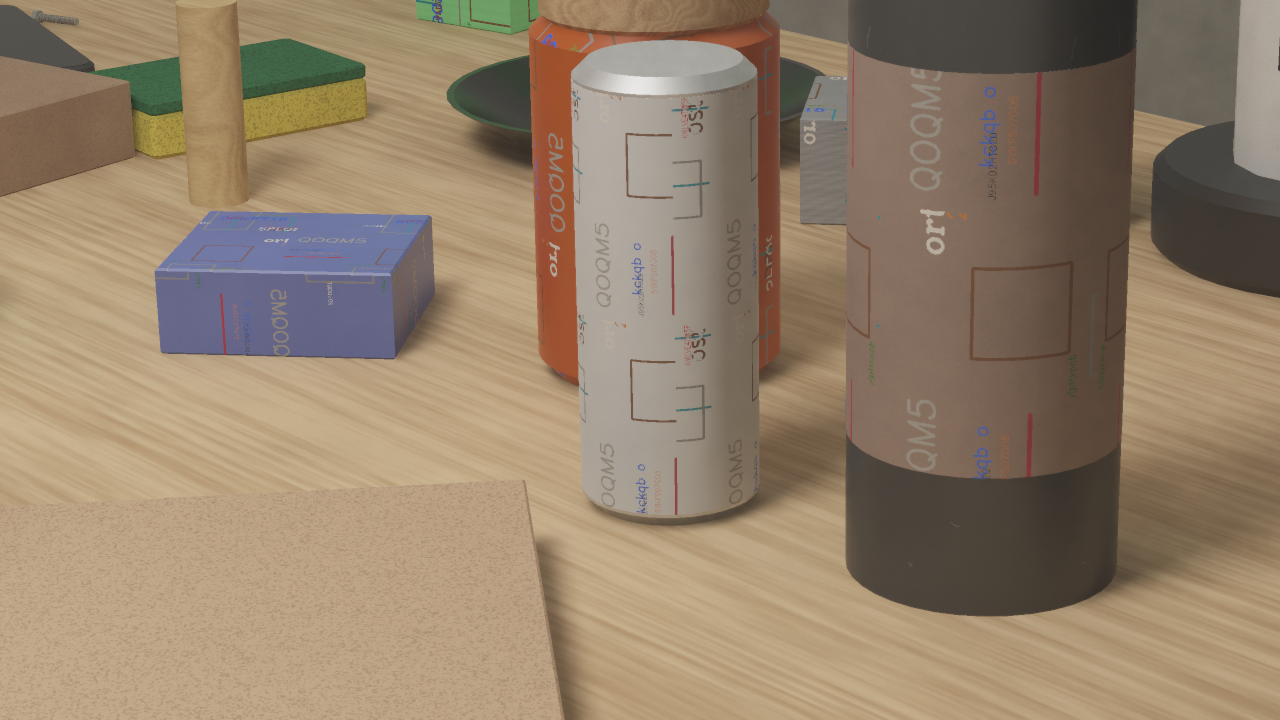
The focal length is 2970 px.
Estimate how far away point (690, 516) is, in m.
0.86
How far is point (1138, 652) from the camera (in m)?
0.78
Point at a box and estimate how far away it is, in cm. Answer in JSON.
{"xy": [296, 285], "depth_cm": 100.4}
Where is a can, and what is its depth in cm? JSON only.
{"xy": [667, 279], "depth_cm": 83.7}
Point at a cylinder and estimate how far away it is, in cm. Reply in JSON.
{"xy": [212, 102], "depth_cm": 117.4}
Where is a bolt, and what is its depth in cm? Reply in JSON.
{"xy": [53, 18], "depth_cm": 150.6}
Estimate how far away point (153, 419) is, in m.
0.96
